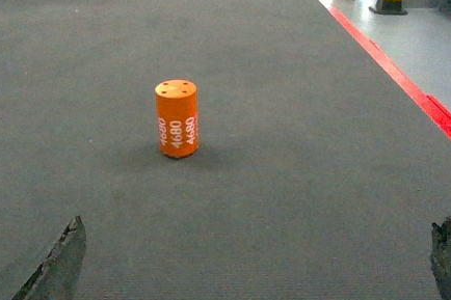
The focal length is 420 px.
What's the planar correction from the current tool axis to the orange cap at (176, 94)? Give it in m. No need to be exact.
left: 0.05 m, down: 0.13 m

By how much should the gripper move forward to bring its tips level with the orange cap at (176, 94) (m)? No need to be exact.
0.31 m

